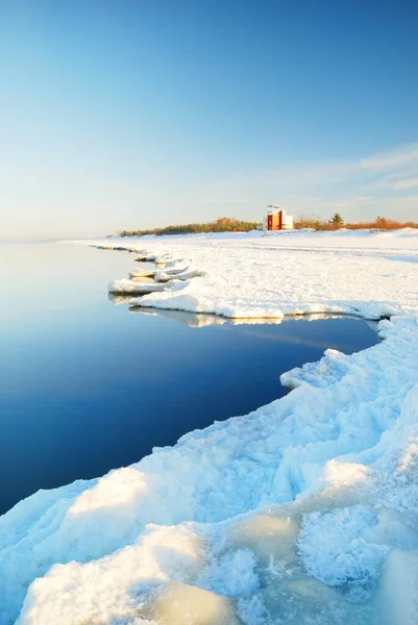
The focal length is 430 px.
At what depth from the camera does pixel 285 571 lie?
221 centimetres

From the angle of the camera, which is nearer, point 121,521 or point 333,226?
point 121,521

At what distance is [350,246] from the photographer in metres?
32.4

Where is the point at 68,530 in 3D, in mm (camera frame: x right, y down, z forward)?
(-958, 1486, 2914)

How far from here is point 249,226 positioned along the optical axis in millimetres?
66188

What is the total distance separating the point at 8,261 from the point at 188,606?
128ft

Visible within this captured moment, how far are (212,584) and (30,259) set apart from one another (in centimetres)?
4091

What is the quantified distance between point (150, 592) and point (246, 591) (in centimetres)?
47

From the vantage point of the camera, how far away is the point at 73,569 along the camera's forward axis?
2170mm

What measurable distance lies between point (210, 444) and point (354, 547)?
2285 mm

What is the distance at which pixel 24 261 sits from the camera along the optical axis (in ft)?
119

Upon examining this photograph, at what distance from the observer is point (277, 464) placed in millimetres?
4043

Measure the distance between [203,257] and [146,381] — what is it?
767 inches

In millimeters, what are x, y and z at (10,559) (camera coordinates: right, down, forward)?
(-1322, 1652, 2857)

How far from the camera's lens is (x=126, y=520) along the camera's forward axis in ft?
10.1

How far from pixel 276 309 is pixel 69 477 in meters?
7.62

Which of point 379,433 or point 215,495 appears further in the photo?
point 379,433

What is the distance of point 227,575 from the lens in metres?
2.21

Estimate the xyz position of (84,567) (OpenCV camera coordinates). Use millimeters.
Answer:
(-635, 1304, 2191)

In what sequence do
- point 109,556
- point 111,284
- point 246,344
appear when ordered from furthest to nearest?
point 111,284 → point 246,344 → point 109,556

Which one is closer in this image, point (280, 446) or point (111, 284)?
point (280, 446)

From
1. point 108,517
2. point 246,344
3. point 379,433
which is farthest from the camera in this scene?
point 246,344

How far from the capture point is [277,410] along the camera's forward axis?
5.19 metres
